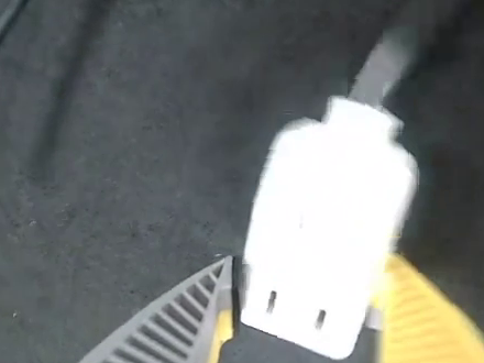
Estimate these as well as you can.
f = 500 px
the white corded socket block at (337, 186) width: 3 cm
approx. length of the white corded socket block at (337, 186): 5 cm
